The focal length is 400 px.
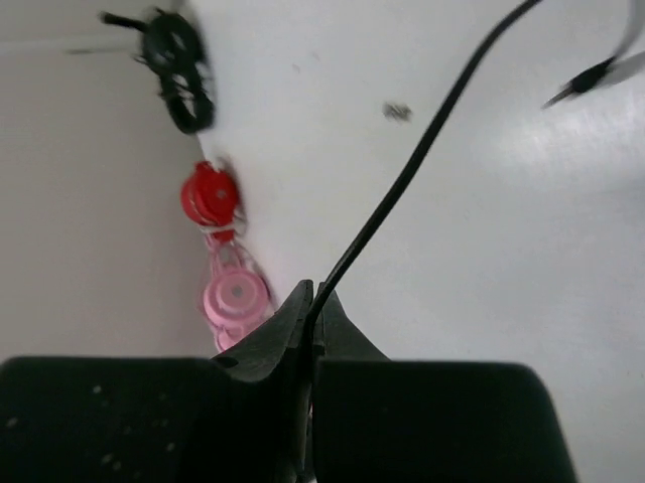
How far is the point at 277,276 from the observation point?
61.7 cm

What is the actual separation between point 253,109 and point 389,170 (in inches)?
10.53

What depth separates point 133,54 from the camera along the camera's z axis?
2.624 ft

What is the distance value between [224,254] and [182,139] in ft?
0.953

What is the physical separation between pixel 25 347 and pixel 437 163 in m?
0.783

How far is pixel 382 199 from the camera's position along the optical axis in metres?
0.346

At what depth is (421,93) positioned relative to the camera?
0.277 meters

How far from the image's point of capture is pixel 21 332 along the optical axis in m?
0.693

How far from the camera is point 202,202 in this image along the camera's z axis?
0.622 m

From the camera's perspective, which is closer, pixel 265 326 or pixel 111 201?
pixel 265 326

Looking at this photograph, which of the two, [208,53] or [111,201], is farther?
[111,201]

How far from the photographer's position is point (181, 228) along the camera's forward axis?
32.56 inches

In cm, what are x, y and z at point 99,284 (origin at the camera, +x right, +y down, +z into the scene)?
(-44.6, 8.8, 75.3)

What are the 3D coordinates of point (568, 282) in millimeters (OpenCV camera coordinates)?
(137, 25, 226)

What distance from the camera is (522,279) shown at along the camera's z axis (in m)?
0.252

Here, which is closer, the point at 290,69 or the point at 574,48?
the point at 574,48

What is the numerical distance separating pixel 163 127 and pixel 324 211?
0.549 metres
